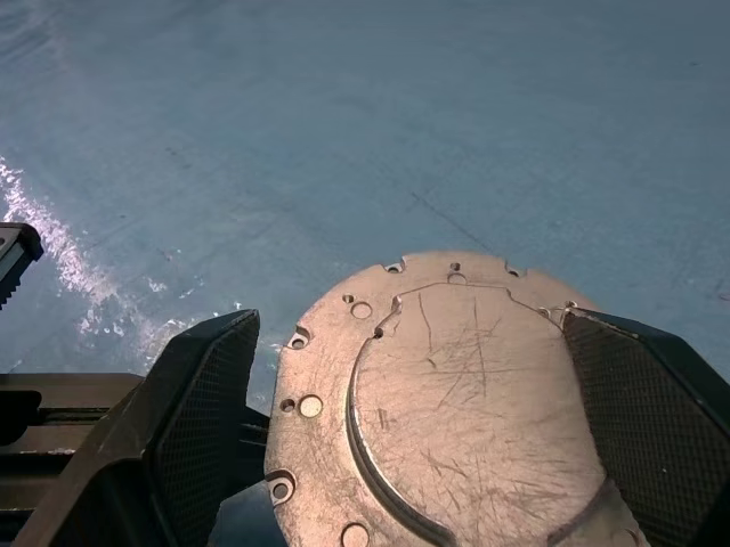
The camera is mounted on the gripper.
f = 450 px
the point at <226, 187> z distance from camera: 0.241 m
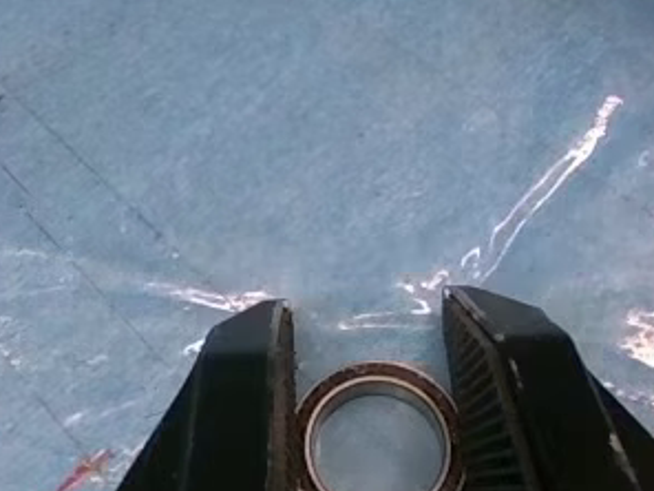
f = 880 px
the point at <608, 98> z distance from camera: 0.126 m
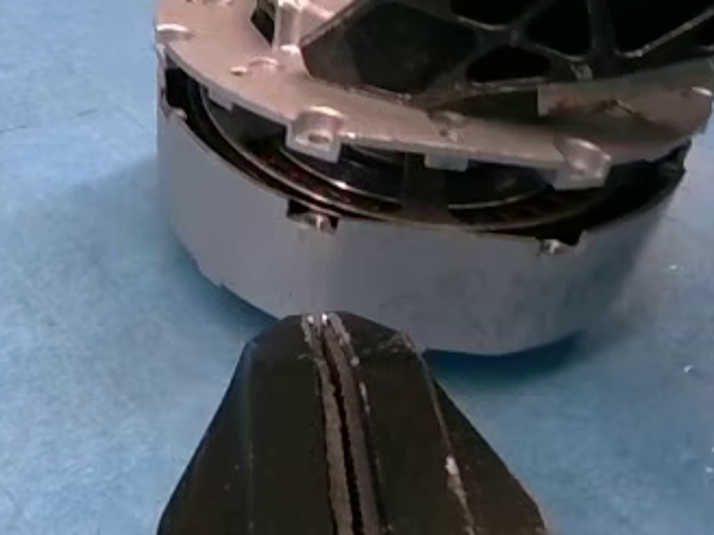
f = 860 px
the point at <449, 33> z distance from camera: 0.115 m
